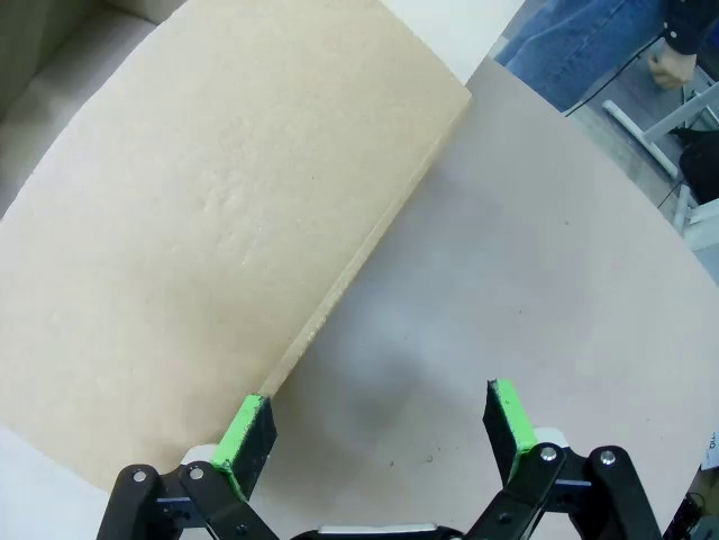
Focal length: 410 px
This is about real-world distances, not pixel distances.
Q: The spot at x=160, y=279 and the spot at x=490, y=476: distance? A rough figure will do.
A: 10 in
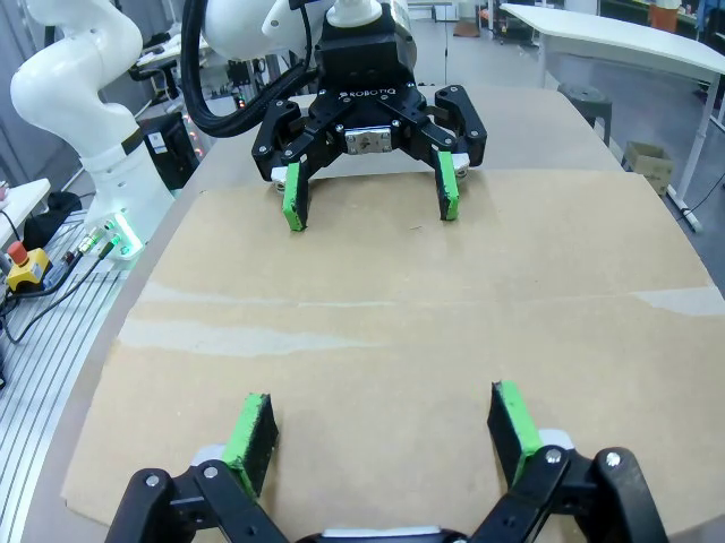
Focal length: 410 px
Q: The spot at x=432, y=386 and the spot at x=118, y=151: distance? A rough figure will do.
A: 23 in
